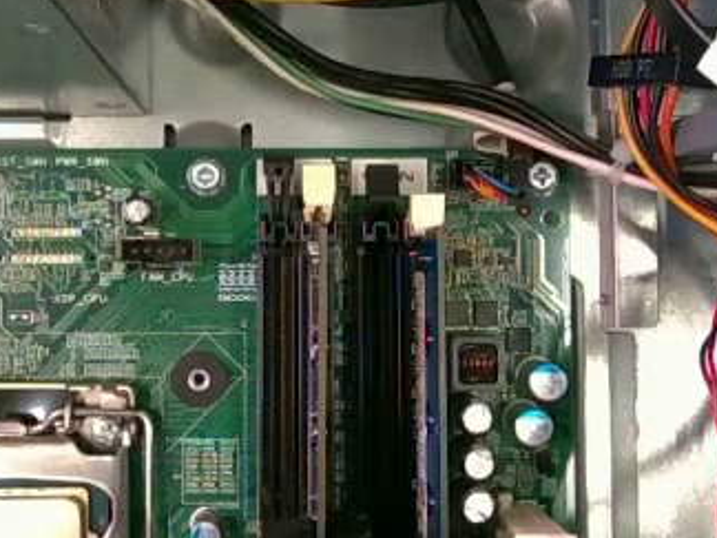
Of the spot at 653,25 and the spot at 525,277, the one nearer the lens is the spot at 653,25.
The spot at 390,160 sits 18.5 centimeters from the camera.
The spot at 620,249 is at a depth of 20.3 centimeters.
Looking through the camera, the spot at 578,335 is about 20.4 centimeters away.
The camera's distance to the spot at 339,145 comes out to 19.7 centimeters.
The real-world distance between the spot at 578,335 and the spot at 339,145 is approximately 6.8 centimeters.
